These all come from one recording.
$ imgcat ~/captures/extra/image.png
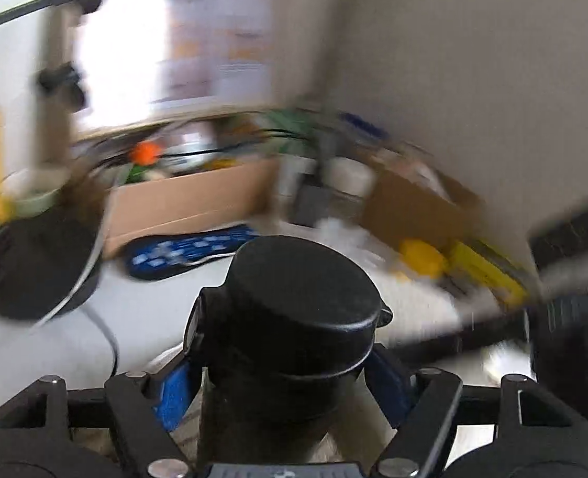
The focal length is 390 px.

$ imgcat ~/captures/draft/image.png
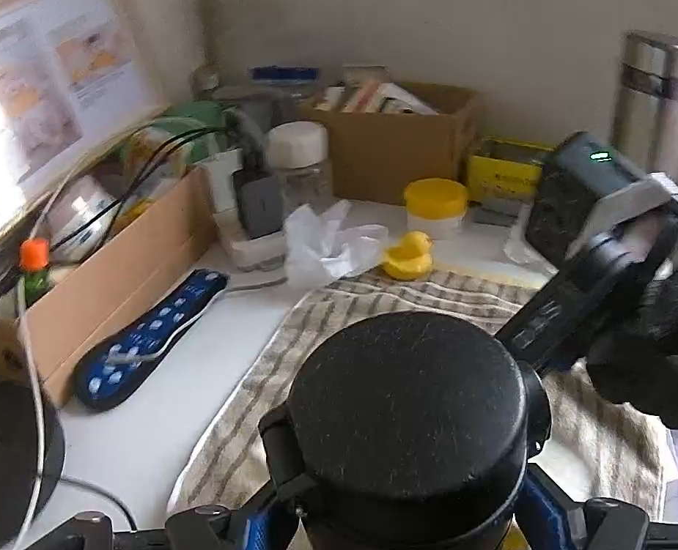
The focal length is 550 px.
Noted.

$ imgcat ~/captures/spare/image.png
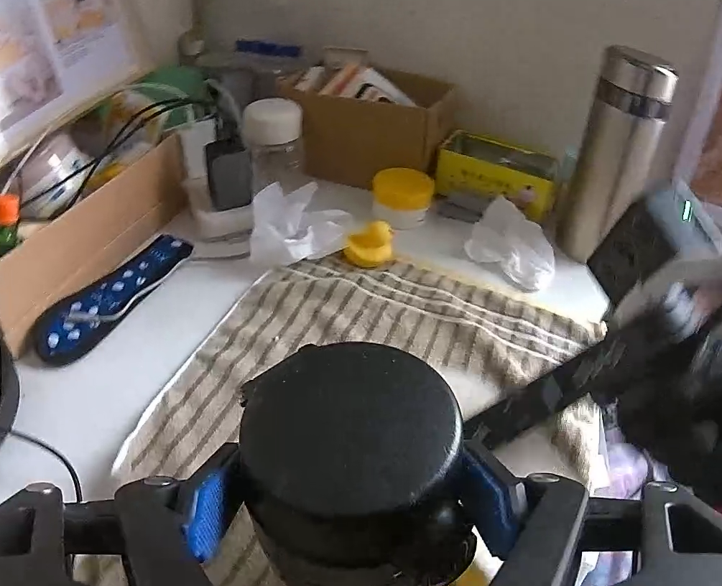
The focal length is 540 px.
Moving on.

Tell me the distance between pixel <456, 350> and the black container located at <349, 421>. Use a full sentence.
From pixel <456, 350> to the black container located at <349, 421> it is 33.7 cm.
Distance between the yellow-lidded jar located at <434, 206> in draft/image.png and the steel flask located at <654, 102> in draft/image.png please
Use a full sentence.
A string stretched from the yellow-lidded jar located at <434, 206> in draft/image.png to the steel flask located at <654, 102> in draft/image.png would measure 24.9 cm.
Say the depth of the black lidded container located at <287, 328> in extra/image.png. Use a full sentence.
The camera is separated from the black lidded container located at <287, 328> in extra/image.png by 10.0 cm.
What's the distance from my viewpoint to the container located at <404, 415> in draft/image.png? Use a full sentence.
The camera depth at the container located at <404, 415> in draft/image.png is 11.1 cm.
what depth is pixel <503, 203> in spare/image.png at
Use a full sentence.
The camera is separated from pixel <503, 203> in spare/image.png by 58.0 cm.
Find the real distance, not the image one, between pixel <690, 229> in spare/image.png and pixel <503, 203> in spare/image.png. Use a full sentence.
In the real scene, pixel <690, 229> in spare/image.png and pixel <503, 203> in spare/image.png are separated by 35.8 cm, point to point.
